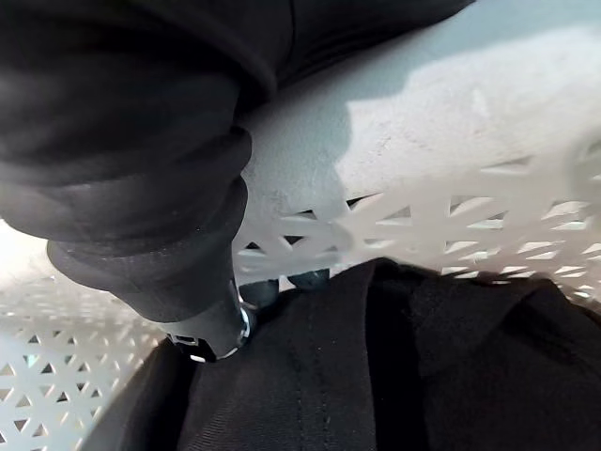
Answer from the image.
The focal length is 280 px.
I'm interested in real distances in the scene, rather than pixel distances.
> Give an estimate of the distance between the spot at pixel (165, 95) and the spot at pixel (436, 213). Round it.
7 centimeters
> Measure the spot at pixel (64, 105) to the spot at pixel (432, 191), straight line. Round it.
7 centimeters
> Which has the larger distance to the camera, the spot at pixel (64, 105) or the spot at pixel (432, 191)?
the spot at pixel (432, 191)
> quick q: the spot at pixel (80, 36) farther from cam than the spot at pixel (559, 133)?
no
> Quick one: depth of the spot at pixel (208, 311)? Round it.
8 centimeters
